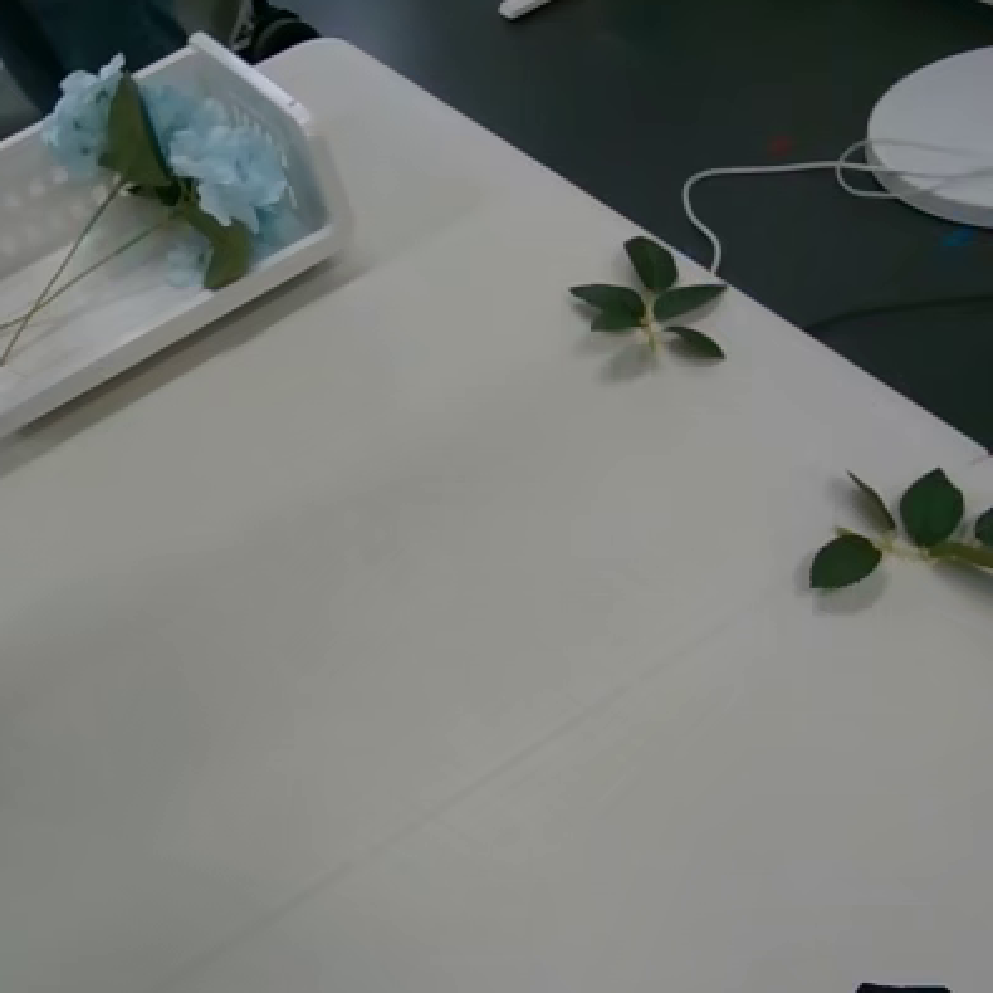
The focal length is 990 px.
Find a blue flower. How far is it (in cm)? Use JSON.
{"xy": [76, 129], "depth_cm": 78.6}
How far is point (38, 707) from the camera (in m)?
0.619
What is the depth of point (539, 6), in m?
2.529
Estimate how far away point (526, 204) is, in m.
0.824
